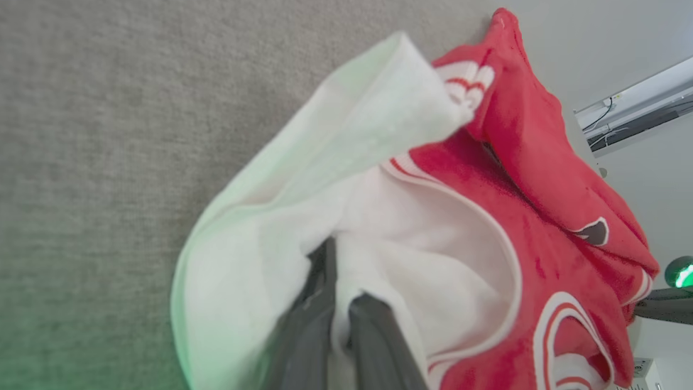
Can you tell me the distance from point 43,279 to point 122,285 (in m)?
0.013

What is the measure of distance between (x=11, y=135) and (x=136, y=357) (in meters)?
0.049

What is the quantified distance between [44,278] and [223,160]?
44mm

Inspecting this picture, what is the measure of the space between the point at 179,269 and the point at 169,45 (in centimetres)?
5.8

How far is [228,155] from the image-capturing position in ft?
0.301

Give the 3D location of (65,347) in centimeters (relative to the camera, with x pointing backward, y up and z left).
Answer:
(-6.1, -2.8, 5.1)

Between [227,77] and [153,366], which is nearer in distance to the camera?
[153,366]

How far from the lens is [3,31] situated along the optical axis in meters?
0.066

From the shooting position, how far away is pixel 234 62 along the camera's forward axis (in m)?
0.101

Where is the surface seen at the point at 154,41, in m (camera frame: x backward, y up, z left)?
(-0.087, 0.039, 0.049)

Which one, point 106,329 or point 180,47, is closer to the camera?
point 106,329

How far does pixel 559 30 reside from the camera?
771mm

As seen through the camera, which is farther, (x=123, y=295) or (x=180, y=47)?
(x=180, y=47)

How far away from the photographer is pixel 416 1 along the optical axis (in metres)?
0.203

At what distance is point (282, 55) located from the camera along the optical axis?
0.115 meters

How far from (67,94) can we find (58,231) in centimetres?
2.9

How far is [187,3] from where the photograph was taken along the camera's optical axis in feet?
0.318

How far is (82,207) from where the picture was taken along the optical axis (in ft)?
0.221

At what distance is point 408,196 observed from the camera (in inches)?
5.01

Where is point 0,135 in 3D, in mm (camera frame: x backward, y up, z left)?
(-61, 11, 65)
